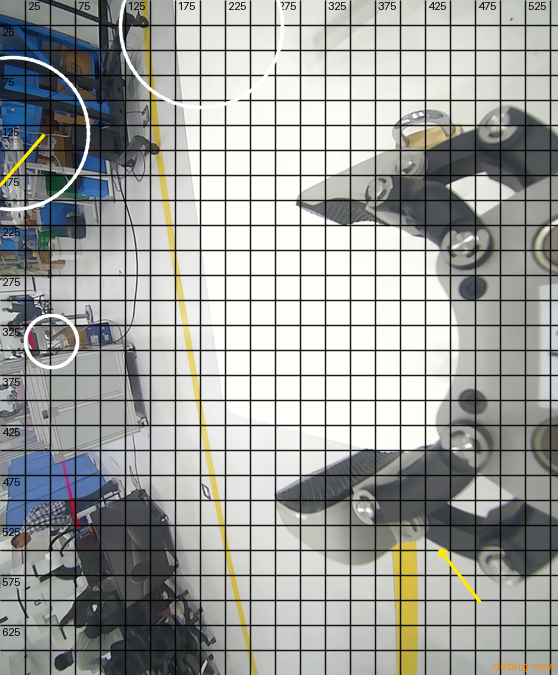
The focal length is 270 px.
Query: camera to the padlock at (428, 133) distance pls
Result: about 0.20 m
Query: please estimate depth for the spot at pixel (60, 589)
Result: about 2.55 m
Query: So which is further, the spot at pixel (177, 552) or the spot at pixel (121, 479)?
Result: the spot at pixel (121, 479)
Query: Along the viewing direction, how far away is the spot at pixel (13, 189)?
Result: about 2.23 m
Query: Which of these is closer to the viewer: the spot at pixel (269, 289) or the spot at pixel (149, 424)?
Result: the spot at pixel (269, 289)
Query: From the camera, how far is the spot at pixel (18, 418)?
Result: about 2.41 m
